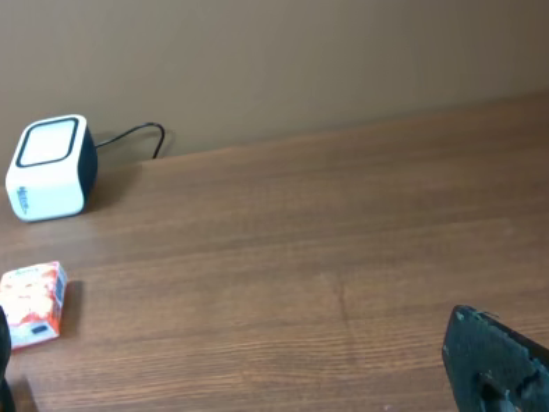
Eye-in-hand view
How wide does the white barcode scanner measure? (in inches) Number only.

4.2

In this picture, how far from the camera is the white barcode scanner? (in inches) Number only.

20.5

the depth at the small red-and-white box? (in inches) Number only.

15.0

